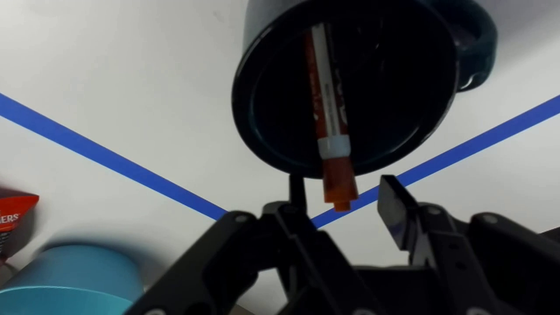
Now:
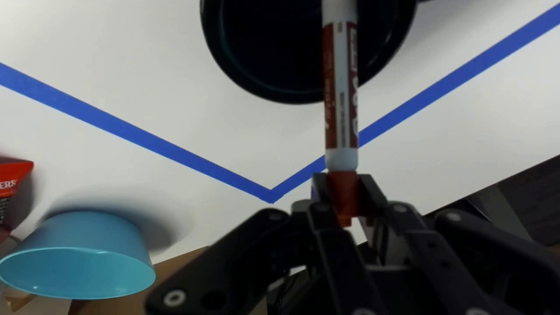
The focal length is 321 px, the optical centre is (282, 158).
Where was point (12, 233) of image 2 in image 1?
[7, 261]
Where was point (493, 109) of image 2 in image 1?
[513, 174]
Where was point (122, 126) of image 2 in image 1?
[132, 168]
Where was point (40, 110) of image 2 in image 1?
[52, 148]
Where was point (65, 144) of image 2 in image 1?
[73, 180]
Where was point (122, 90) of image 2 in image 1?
[137, 134]
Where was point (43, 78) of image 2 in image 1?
[59, 119]
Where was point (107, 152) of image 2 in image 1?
[115, 191]
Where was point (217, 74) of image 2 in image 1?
[235, 126]
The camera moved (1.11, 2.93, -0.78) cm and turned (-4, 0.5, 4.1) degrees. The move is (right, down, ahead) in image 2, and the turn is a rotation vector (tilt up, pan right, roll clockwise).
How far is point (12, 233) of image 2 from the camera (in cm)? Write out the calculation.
Match in image 1: (7, 261)
Lens distortion: small
Corrected for the turn = (7, 261) rotated by (4, -0.5, -4.1) degrees = (15, 256)
Disparity in y = 256 - 233 = 23 px
Pixels from centre = 256 - 158 = 98 px
Depth = (focal length * move down - pixels from centre * move ahead) / disparity = (321 * 2.93 - 98 * (-0.78)) / 23 = (940.53 - (-76.44)) / 23 = 1016.97 / 23 = 44.2 cm
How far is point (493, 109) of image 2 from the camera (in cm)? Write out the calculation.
Match in image 1: (513, 174)
Lens distortion: small
Corrected for the turn = (513, 174) rotated by (4, -0.5, -4.1) degrees = (509, 135)
Disparity in y = 135 - 109 = 26 px
Pixels from centre = 135 - 158 = -23 px
Depth = (focal length * move down - pixels from centre * move ahead) / disparity = (321 * 2.93 - (-23) * (-0.78)) / 26 = (940.53 - 17.94) / 26 = 922.59 / 26 = 35.5 cm
